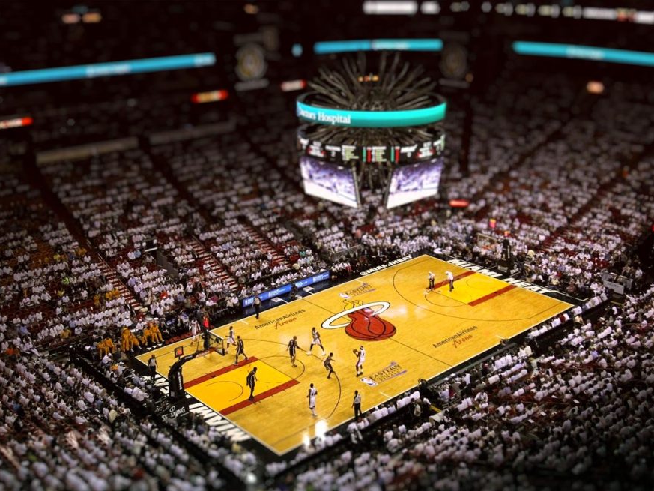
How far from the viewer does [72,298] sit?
35.1 m

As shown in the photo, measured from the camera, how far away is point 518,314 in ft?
114

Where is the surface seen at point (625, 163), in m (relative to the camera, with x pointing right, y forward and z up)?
(19.67, 50.93, 5.39)

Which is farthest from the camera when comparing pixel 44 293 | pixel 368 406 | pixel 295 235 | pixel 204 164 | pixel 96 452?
pixel 204 164

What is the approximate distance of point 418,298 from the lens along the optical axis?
1443 inches

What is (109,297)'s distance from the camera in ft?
115

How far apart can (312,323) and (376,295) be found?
164 inches

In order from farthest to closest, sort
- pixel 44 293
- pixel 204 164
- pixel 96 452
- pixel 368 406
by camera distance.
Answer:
1. pixel 204 164
2. pixel 44 293
3. pixel 368 406
4. pixel 96 452

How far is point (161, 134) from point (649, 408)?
123 ft

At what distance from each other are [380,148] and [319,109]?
12.0 feet

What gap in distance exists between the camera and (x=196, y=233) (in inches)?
1627

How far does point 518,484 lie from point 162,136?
125 ft

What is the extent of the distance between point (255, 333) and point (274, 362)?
9.36 ft

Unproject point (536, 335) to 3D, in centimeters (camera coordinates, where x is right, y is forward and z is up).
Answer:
(873, 3210, -374)

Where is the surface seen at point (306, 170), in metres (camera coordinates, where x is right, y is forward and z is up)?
(-1.12, 42.43, 4.13)

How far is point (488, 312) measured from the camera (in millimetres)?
35055

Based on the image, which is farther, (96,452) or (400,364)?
(400,364)

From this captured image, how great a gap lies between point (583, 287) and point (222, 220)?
64.3 ft

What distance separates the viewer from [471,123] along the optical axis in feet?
167

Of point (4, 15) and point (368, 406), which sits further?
point (4, 15)

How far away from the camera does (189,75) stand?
185ft

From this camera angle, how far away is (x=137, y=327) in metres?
32.9

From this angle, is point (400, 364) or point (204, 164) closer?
point (400, 364)
